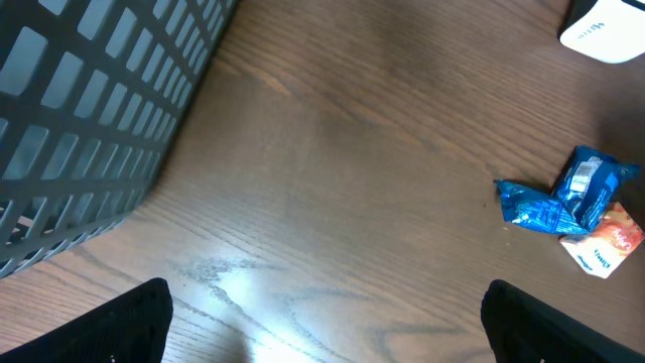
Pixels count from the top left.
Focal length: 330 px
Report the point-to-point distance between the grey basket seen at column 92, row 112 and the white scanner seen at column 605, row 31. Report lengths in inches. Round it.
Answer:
approximately 19in
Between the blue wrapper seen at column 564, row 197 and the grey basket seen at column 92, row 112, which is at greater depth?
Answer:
the blue wrapper
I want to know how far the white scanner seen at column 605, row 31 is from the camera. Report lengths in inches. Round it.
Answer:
approximately 14in
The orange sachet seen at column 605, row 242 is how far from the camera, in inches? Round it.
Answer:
approximately 14in
